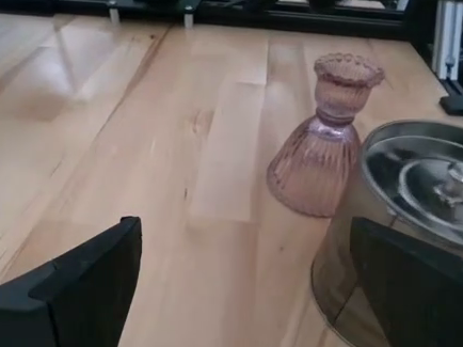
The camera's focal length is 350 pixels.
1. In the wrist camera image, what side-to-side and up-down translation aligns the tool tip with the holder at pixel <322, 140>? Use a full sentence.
For the TCP to aim directly at the holder at pixel <322, 140>, the required in-plane correction is 2.2 inches right and 0.0 inches up.
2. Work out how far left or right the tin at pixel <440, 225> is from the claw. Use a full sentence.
The lateral move that lines the hand up with the tin at pixel <440, 225> is 2.8 inches right.
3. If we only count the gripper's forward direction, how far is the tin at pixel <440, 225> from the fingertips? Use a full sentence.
The gripper's remaining advance to be level with the tin at pixel <440, 225> is 0.6 inches.
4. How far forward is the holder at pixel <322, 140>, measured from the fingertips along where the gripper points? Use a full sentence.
Ignoring sideways offset, the holder at pixel <322, 140> is ahead of the fingertips along the gripper's pointing direction by 4.7 inches.
